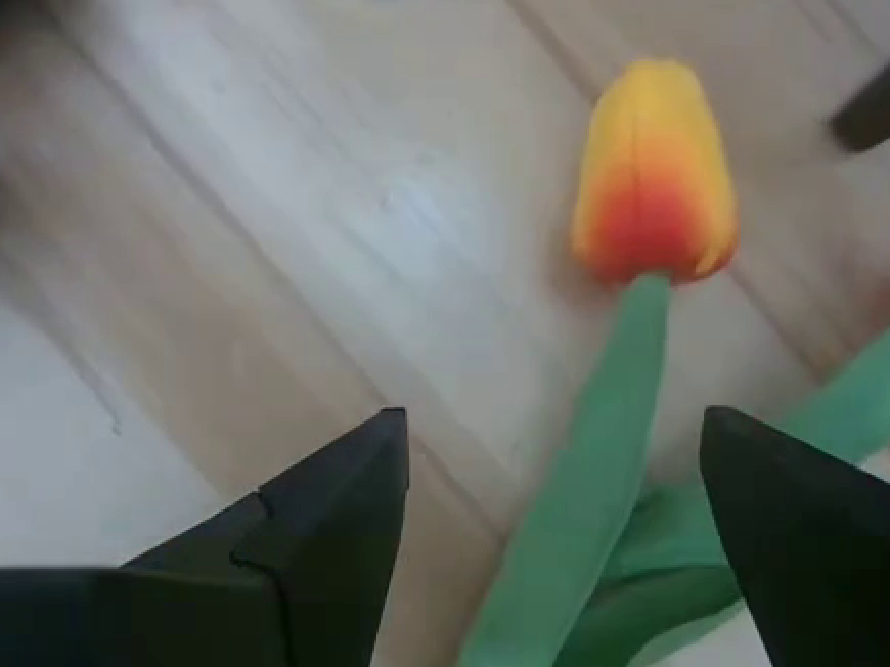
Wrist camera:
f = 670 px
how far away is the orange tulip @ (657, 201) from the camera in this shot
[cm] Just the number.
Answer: 11.6
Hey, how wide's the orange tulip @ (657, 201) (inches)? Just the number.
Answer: 1.0
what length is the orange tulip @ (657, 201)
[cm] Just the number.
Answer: 3.9
